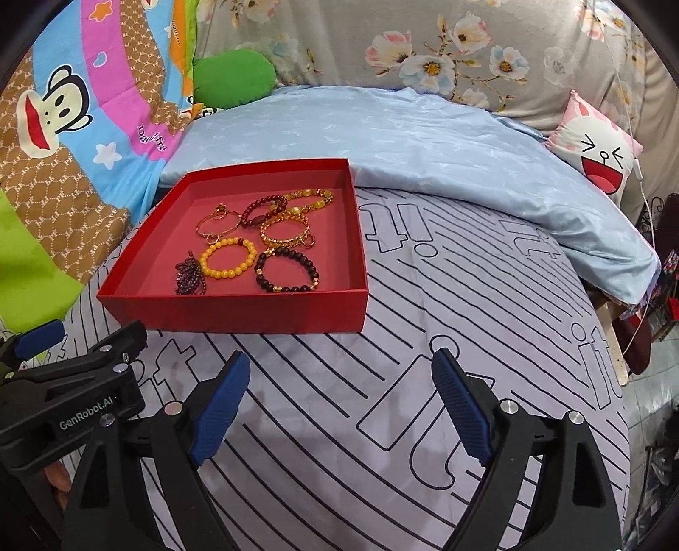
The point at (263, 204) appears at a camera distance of 32.9 cm.
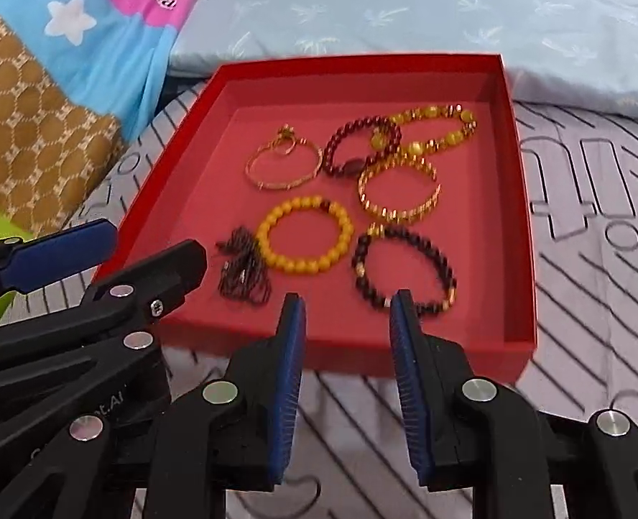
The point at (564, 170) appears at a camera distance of 27.8 cm.
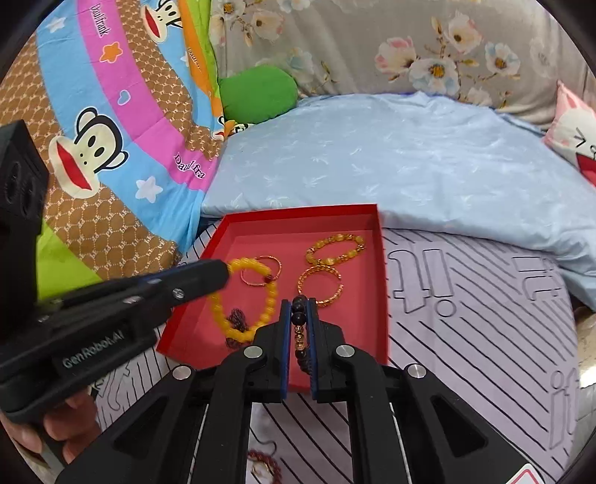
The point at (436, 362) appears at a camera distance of 18.4 cm.
